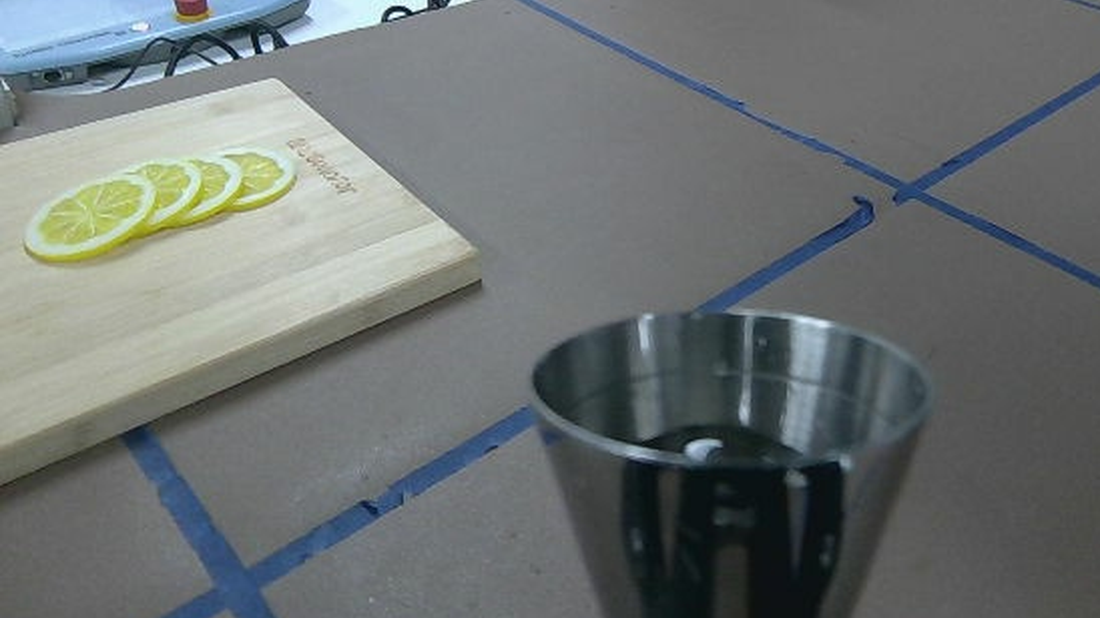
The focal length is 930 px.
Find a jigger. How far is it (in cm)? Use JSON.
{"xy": [711, 400], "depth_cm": 13.4}
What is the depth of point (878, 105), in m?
0.636
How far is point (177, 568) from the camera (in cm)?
31.1
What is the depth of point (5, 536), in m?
0.317
